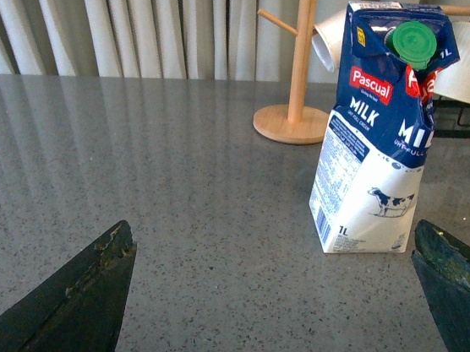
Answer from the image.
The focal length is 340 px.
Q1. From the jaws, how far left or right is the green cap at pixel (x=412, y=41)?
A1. 10.6 cm to the right.

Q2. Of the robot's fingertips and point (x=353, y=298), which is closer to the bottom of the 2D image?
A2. Point (x=353, y=298).

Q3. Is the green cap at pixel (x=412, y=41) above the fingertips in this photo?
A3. Yes.

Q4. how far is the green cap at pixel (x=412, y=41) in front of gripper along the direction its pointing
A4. Approx. 14.9 cm.

